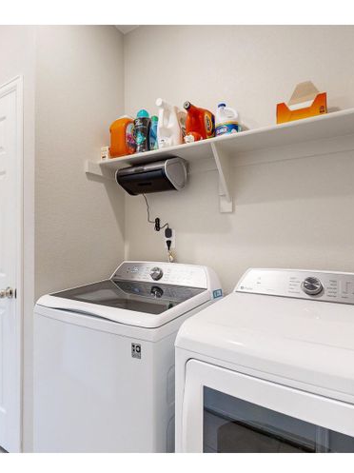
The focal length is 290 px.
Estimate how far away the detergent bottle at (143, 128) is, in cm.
170.6
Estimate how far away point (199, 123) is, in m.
1.57
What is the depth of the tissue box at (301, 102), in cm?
130.2
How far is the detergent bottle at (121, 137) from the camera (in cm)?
178.4
